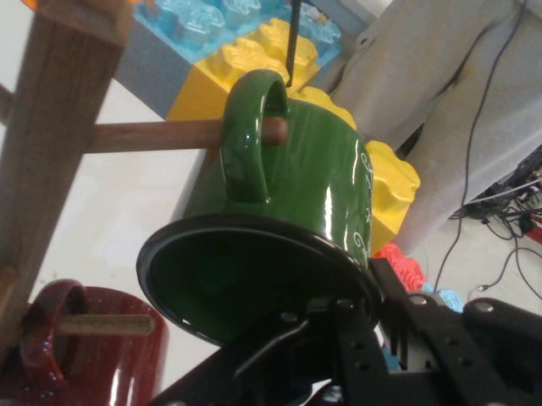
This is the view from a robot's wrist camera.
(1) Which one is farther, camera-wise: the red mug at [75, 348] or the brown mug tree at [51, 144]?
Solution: the red mug
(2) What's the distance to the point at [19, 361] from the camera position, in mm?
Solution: around 259 millimeters
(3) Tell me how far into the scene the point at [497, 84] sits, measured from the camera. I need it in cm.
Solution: around 77.0 centimeters
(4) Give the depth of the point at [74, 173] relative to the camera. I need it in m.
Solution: around 0.167 meters
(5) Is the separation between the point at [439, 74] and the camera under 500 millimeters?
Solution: no
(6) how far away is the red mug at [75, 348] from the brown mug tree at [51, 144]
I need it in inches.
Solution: around 5.8 inches
